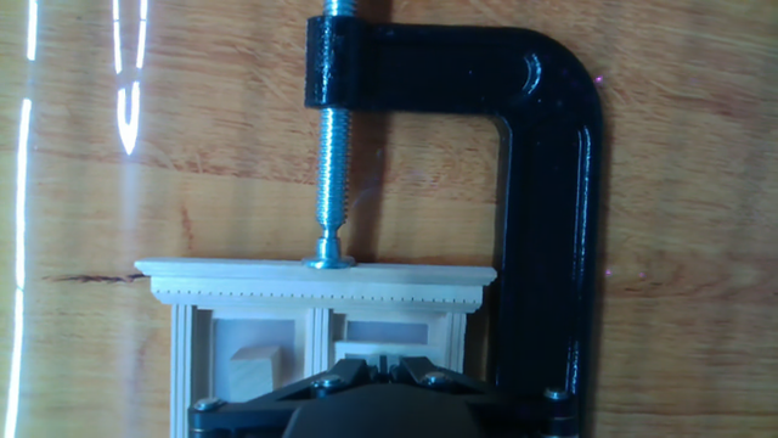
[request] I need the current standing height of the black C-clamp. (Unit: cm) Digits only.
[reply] 2.9
